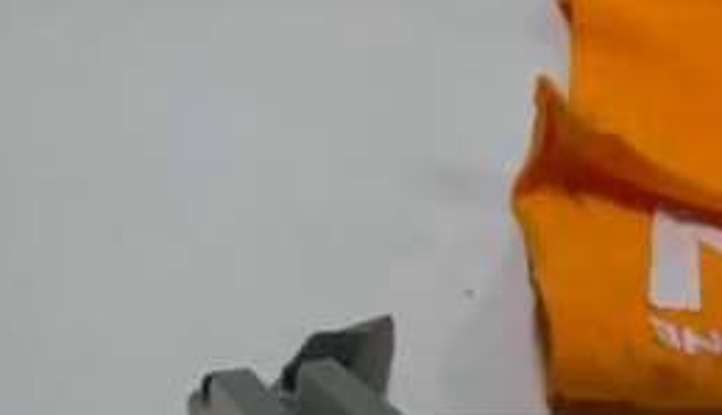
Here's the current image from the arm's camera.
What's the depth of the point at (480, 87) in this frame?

Roughly 333 mm.

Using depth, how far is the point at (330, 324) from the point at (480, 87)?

Roughly 130 mm.

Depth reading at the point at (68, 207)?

Roughly 273 mm.

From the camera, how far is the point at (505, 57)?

Roughly 354 mm.

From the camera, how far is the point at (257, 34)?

Roughly 360 mm.

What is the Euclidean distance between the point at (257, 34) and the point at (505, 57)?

Roughly 96 mm.

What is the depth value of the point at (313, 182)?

Roughly 285 mm.

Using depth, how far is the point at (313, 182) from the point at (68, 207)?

Roughly 67 mm.

